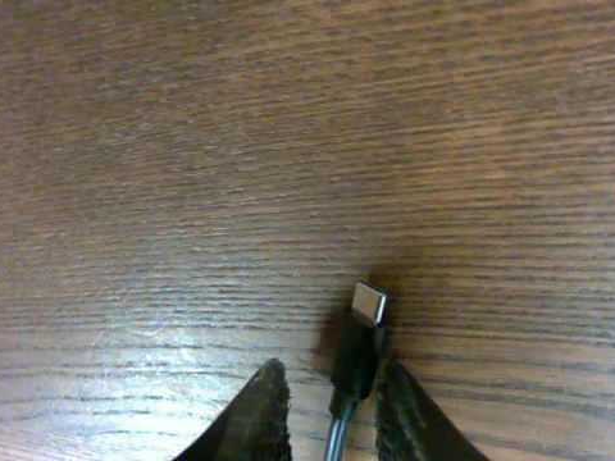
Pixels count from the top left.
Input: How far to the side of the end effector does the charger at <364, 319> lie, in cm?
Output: Right: 0.6 centimeters.
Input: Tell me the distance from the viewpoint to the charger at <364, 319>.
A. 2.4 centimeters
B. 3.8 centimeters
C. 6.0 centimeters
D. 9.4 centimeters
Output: D. 9.4 centimeters
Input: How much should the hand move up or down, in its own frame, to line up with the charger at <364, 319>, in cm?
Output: Up: 1.3 centimeters.
